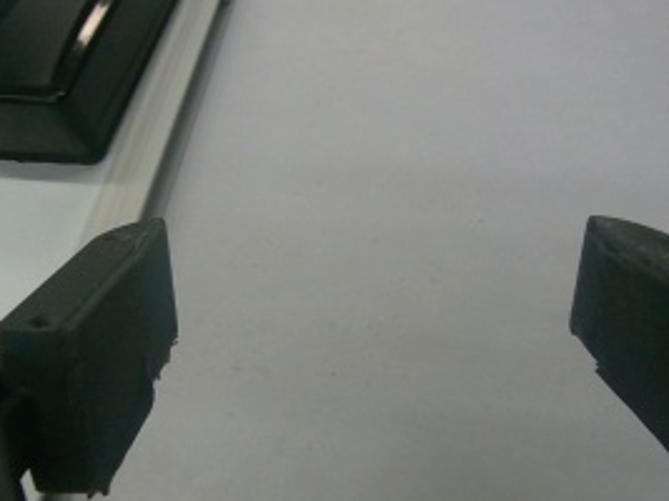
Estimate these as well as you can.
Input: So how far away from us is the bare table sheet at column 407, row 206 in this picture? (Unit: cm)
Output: ~17.7 cm.
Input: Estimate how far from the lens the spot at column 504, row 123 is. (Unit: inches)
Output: ~7.6 in.
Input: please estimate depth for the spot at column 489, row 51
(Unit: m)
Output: ~0.215 m.
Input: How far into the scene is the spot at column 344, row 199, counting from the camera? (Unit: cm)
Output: ~18.0 cm.
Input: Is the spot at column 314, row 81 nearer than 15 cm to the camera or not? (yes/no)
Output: No.
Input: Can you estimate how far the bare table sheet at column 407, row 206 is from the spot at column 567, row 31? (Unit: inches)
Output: ~4.3 in.
